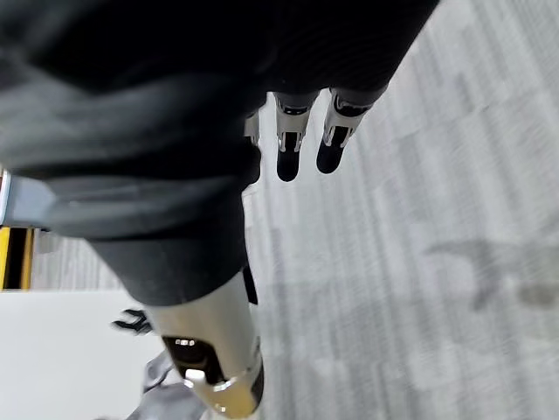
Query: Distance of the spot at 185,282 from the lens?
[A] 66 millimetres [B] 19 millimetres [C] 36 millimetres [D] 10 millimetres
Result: [A] 66 millimetres
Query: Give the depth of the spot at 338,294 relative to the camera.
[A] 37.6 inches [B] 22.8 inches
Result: [B] 22.8 inches
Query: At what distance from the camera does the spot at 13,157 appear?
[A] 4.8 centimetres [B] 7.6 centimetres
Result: [A] 4.8 centimetres
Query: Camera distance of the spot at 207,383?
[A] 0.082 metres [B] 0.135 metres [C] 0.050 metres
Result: [A] 0.082 metres
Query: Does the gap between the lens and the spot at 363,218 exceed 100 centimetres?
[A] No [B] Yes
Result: [A] No
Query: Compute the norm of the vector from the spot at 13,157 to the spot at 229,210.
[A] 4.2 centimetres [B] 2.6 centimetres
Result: [A] 4.2 centimetres
